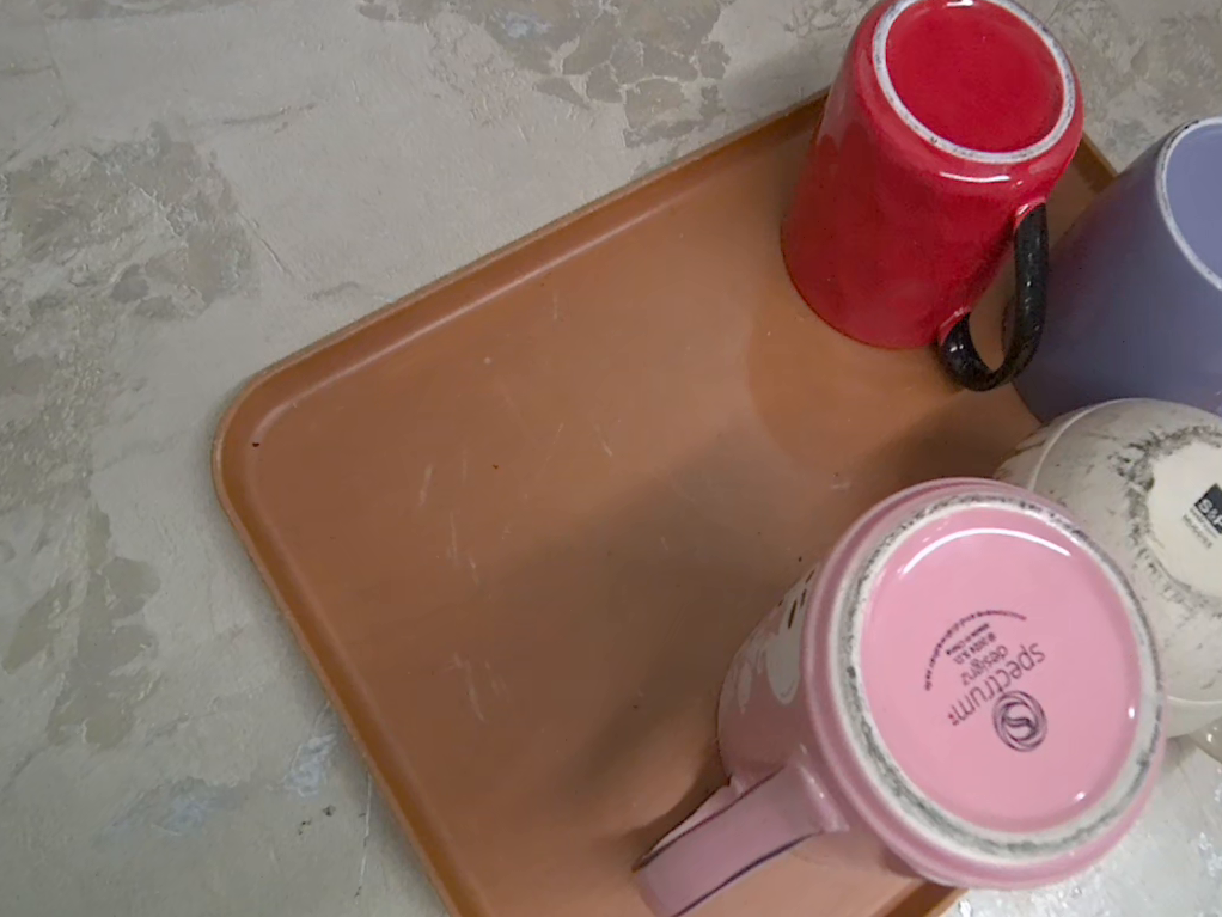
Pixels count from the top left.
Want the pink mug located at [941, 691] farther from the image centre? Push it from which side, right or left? left
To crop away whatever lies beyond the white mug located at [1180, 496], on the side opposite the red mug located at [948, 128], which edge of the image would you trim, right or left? right
